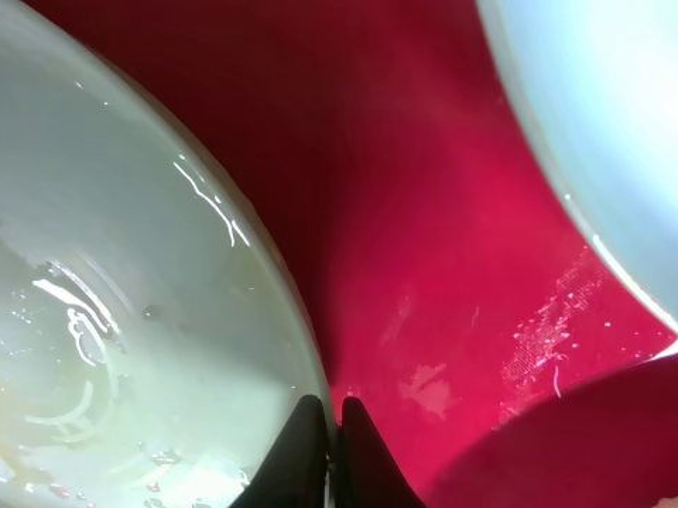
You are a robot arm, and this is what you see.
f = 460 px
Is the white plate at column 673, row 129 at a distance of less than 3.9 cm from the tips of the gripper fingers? No.
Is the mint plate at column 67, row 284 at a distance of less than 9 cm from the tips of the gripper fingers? Yes.
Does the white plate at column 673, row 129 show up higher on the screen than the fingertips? Yes.
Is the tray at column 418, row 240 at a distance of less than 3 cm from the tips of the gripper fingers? No.
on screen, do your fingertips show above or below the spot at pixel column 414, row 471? Above.
